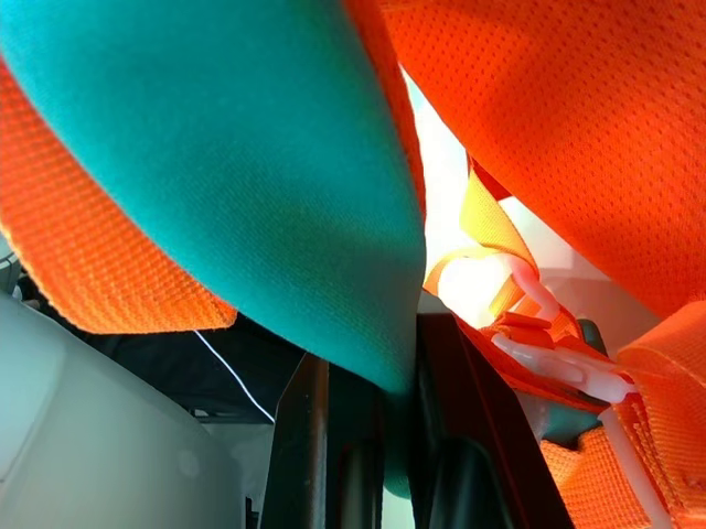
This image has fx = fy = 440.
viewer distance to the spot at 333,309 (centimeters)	6.1
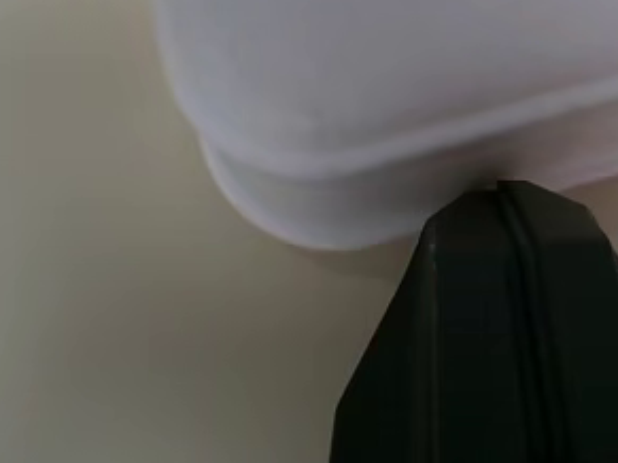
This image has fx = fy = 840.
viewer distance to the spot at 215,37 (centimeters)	8.3
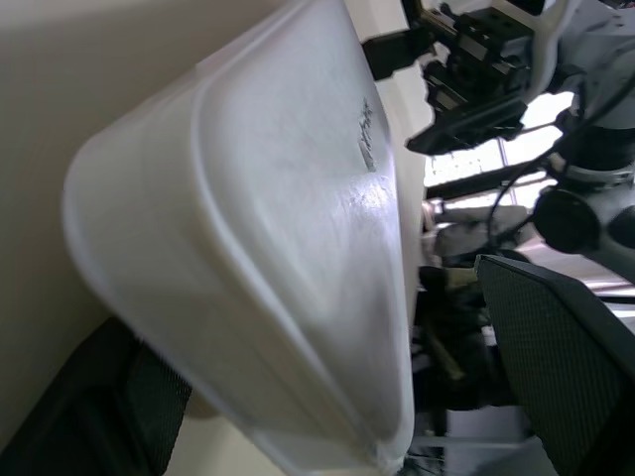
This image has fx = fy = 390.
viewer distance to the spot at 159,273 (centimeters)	5.9
